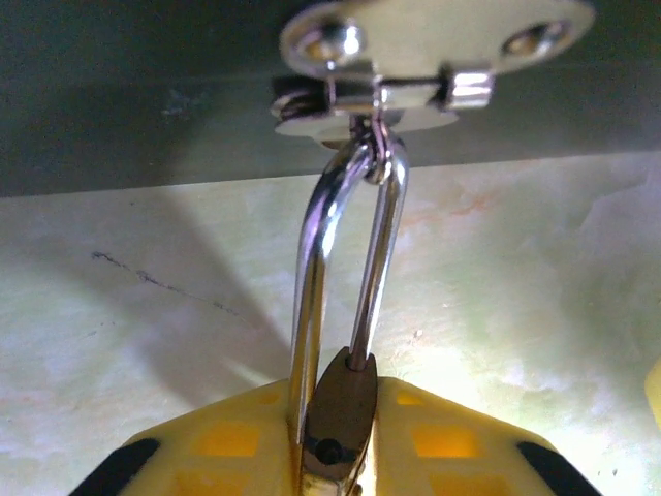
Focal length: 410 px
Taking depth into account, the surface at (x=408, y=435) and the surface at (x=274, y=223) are 61 millimeters apart.
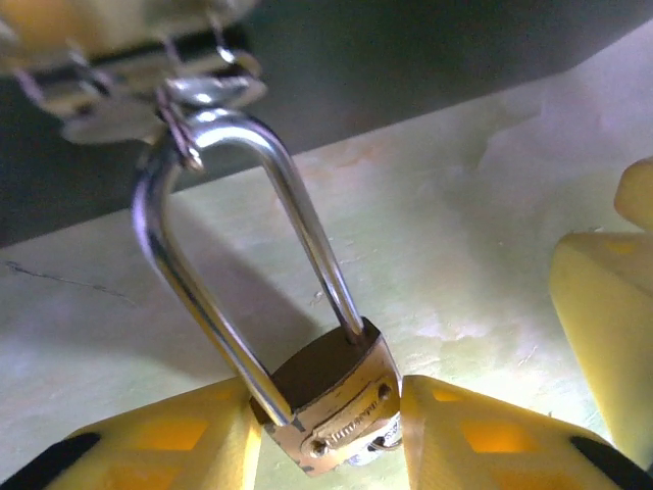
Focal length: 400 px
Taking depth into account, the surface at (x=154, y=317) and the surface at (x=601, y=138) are 138 millimeters apart.
